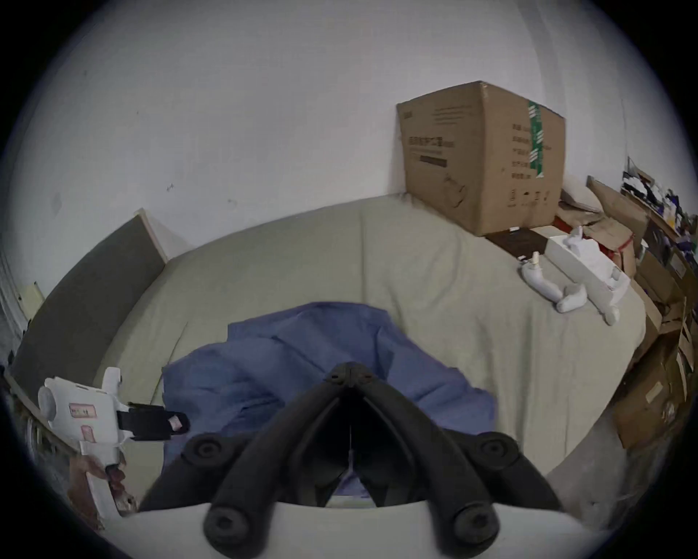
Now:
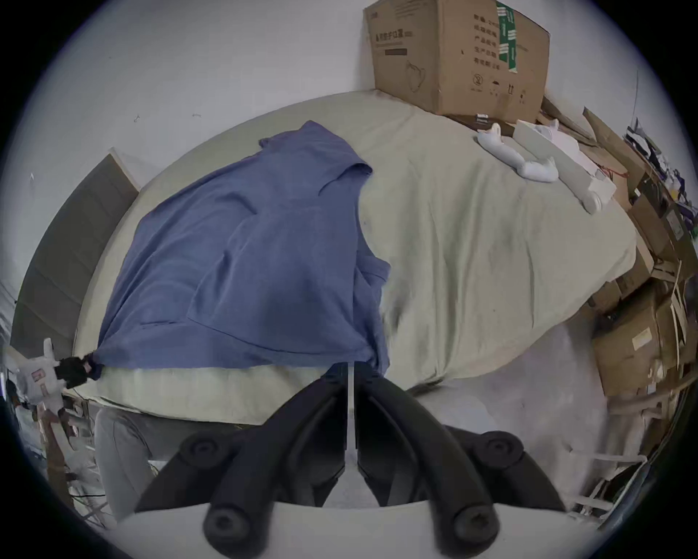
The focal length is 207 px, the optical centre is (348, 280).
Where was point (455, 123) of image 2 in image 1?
[498, 250]
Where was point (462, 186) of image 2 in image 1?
[522, 347]
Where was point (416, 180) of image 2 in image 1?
[488, 348]
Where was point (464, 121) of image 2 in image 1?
[502, 244]
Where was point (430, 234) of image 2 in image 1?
[505, 409]
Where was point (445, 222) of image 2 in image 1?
[514, 394]
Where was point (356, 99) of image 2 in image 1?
[394, 210]
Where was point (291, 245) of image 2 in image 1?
hidden
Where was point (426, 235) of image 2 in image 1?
[502, 411]
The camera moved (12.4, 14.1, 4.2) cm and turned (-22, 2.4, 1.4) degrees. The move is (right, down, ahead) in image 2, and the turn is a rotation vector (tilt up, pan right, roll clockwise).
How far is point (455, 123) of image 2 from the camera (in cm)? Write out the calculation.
Match in image 1: (498, 250)
Lens distortion: too large to triangulate
Depth: about 41.0 cm
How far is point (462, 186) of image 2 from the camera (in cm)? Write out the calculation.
Match in image 1: (522, 347)
Lens distortion: too large to triangulate
Depth: about 26.1 cm
